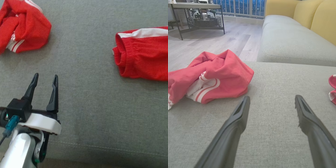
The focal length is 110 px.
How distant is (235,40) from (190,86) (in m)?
1.692

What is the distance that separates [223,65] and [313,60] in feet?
1.697

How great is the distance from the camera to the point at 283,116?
21.3cm

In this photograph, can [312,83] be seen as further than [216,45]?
No

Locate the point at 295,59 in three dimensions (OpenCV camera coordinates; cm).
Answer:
(22.5, -13.1, 56.8)

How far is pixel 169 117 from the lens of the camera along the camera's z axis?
23.5cm

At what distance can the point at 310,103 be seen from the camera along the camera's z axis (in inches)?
9.22

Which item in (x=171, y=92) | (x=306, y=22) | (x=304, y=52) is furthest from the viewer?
(x=306, y=22)

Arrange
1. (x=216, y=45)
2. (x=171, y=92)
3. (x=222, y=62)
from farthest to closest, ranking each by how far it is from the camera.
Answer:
(x=216, y=45) → (x=222, y=62) → (x=171, y=92)

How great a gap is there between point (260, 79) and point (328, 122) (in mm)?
188

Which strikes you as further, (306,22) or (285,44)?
(306,22)

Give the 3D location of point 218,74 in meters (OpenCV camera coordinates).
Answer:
(-0.059, -0.018, 0.215)

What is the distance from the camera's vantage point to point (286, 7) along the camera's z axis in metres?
2.008

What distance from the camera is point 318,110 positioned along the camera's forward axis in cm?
21.7

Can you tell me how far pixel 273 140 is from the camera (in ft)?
0.590

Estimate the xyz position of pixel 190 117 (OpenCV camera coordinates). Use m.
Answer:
(-0.110, 0.061, 0.228)

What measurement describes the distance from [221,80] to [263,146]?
146 mm

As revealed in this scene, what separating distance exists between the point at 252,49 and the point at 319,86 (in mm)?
1273

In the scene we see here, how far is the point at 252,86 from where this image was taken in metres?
0.289

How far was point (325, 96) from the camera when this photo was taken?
24.8cm

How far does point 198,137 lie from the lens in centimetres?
19.5

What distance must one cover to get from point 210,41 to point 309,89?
5.635 ft

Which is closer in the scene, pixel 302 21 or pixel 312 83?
pixel 312 83
